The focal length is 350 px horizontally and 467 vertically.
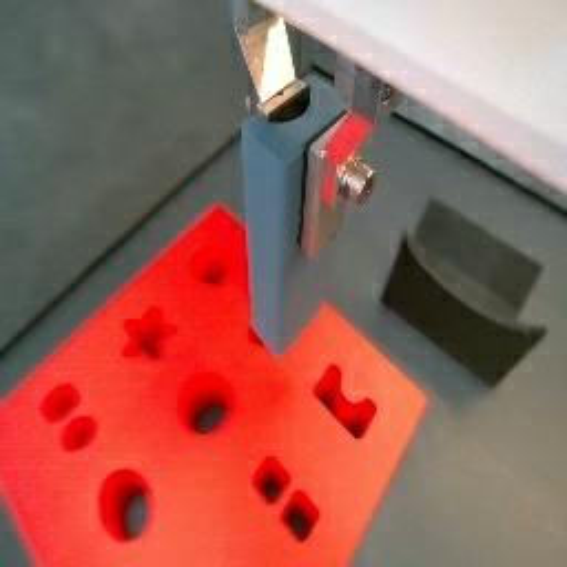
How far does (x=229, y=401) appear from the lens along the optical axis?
0.27m

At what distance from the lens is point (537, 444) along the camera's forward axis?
292mm

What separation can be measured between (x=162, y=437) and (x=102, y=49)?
0.30 meters

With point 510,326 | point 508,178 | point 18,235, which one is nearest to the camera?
point 510,326

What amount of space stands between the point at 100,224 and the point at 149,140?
9.1cm

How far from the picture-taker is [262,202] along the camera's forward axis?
0.431 feet

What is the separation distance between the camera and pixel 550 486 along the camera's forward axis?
27.7 cm

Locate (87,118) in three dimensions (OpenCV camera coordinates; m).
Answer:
(-0.192, -0.128, 0.349)

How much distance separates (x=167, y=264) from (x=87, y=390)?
0.322 ft

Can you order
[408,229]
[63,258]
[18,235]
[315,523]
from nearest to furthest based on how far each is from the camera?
[315,523] < [18,235] < [63,258] < [408,229]

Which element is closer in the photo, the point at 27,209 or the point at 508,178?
the point at 27,209

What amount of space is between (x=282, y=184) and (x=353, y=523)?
0.576 feet

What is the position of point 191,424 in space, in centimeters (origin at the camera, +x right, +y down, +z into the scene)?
(-6.7, 8.1, 27.1)

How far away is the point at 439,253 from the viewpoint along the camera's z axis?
373 mm

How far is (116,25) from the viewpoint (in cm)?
36.0

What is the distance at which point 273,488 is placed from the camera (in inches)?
9.94

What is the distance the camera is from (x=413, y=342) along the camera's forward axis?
33.4 cm

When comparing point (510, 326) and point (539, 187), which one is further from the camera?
point (539, 187)

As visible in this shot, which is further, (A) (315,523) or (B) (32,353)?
(B) (32,353)

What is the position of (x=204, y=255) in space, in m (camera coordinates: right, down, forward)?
(-0.066, -0.021, 0.317)

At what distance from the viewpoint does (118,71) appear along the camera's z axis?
0.36m

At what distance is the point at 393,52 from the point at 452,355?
31.0 centimetres

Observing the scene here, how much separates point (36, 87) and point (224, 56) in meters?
0.22
